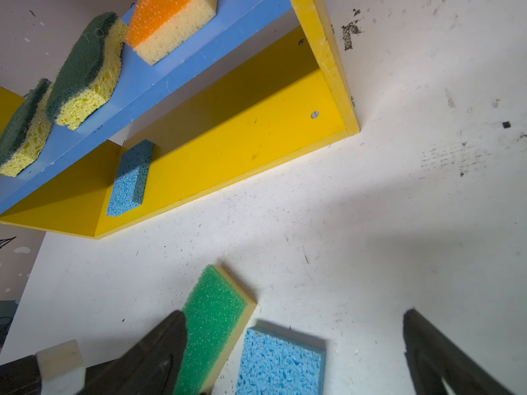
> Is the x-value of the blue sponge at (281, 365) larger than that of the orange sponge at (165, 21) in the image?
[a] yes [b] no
[a]
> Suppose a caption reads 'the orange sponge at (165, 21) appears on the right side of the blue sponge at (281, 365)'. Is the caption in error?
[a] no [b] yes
[b]
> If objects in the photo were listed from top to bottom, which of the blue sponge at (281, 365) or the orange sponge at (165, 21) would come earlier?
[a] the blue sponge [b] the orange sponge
[b]
